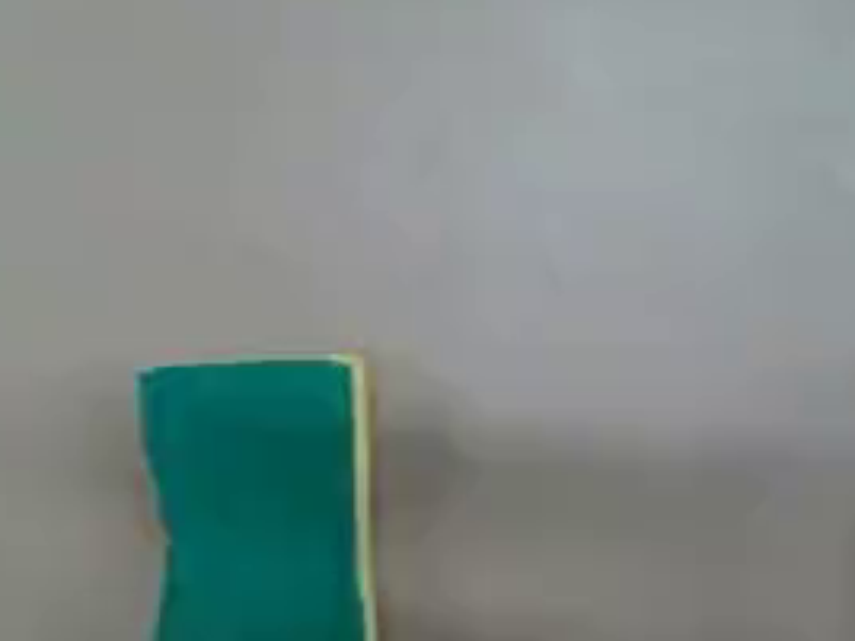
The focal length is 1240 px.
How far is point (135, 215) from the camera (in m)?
0.400
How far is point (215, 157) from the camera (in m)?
0.396
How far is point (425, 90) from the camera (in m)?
0.386
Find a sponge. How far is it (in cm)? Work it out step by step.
Location: (256, 518)
Endpoints: (161, 525), (369, 516)
Span in pixels = sqrt((369 - 161)^2 + (525 - 516)^2) = 208 px
Actual span ≈ 6.6 cm
Depth = focal length * actual span / span in pixels = 1240 * 6.6 / 208 = 39.3 cm
